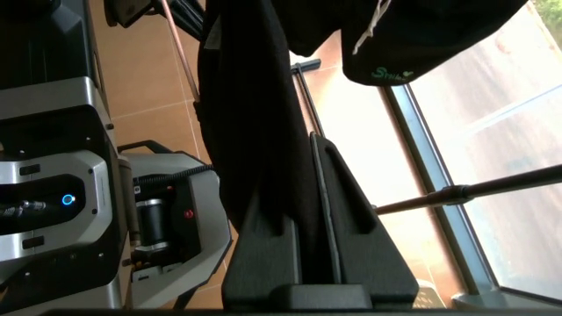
<question>Quick one: point <398, 165> nearer the lens than point <119, 189>? Reply YES or NO.</question>
<answer>NO.</answer>
<question>Quick one: point <477, 294> nearer the lens than point <132, 39>? Reply YES or NO.</question>
<answer>YES.</answer>
<question>Point <408, 251> is how far from the camera, in m?</question>
<answer>1.24 m.</answer>
<question>Next, the distance between point <398, 165> and point <477, 294>. Answer in m.</question>
<answer>0.62 m.</answer>
<question>Along the viewing direction, how far away is point <417, 95>, in m?</question>
<answer>1.29 m.</answer>
<question>Give an estimate of the distance between point <408, 251> and point <361, 161>. Answer in m.</question>
<answer>0.45 m.</answer>
<question>Looking at this photo, what's the depth of point <361, 161>, in m?</question>
<answer>1.26 m.</answer>
<question>What is the true 3D distance from point <119, 189> to point <132, 39>, in m?</question>
<answer>1.17 m.</answer>
